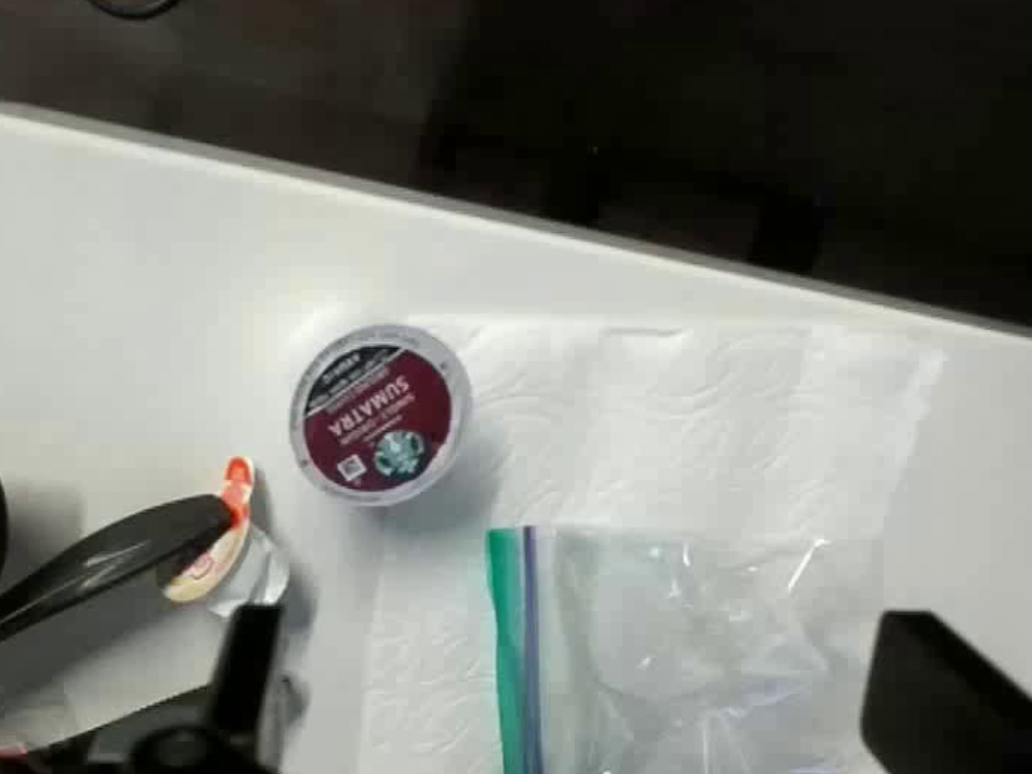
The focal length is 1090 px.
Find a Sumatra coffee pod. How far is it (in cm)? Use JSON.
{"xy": [377, 416], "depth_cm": 29.5}
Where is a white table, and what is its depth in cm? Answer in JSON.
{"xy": [79, 277], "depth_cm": 29.5}
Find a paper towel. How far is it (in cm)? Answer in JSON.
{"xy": [437, 706], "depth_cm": 38.7}
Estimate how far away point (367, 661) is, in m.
0.372
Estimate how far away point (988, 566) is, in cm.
41.7
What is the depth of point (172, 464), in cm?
32.5
